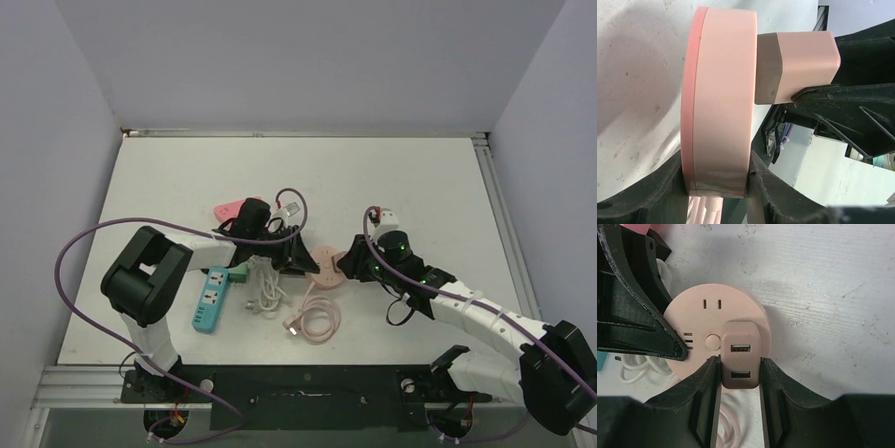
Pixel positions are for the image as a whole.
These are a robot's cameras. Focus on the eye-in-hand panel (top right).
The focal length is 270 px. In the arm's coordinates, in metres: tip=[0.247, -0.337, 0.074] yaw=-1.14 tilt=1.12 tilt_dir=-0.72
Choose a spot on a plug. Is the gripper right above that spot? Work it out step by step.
Plug: at (796, 66)
Going straight down, the gripper lands at: (632, 127)
Error right in the picture ~ 0.032 m
Error up in the picture ~ 0.046 m
Picture right, in the arm's axes = (cos(yaw), sin(yaw)) = (cos(-1.14), sin(-1.14)) = (0.418, -0.909)
Picture up, in the arm's axes = (-sin(yaw), cos(yaw)) = (0.909, 0.418)
Move = error right * picture right + error up * picture up = 0.032 * (0.418, -0.909) + 0.046 * (0.909, 0.418) = (0.055, -0.010) m
Target = tip + move = (0.247, -0.337) + (0.055, -0.010) = (0.302, -0.347) m
Distance to move = sqrt(0.055**2 + (-0.010)**2) = 0.056 m
Lined up (within 0.02 m)? 0.056 >= 0.02, so no
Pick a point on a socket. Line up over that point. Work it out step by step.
Socket: at (720, 103)
Going straight down, the gripper lands at: (632, 127)
Error right in the picture ~ -0.026 m, ignoring height (the point only appears right of the landing spot because of the viewpoint)
Error up in the picture ~ 0.045 m
Picture right, in the arm's axes = (cos(yaw), sin(yaw)) = (cos(-1.14), sin(-1.14)) = (0.418, -0.909)
Picture up, in the arm's axes = (-sin(yaw), cos(yaw)) = (0.909, 0.418)
Move = error right * picture right + error up * picture up = -0.026 * (0.418, -0.909) + 0.045 * (0.909, 0.418) = (0.030, 0.042) m
Target = tip + move = (0.247, -0.337) + (0.030, 0.042) = (0.277, -0.295) m
Distance to move = sqrt(0.030**2 + 0.042**2) = 0.052 m
Lined up already (within 0.02 m)? 0.052 >= 0.02, so no
